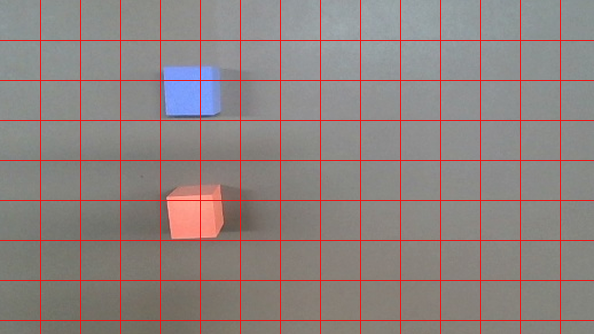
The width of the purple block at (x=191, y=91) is 7 cm.
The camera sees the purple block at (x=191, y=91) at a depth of 56 cm.
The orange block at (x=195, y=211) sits 59 cm from the camera.
